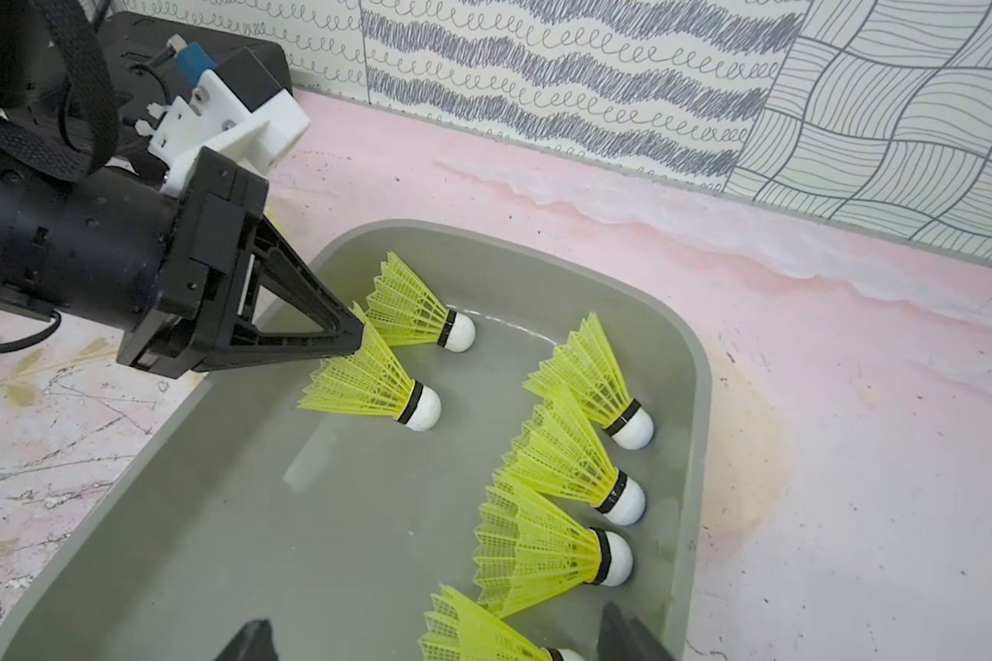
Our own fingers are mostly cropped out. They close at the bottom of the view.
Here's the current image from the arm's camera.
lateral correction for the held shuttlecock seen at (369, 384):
left
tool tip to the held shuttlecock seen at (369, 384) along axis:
20.8 centimetres
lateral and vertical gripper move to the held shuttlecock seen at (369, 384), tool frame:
left by 4.1 centimetres and down by 6.8 centimetres
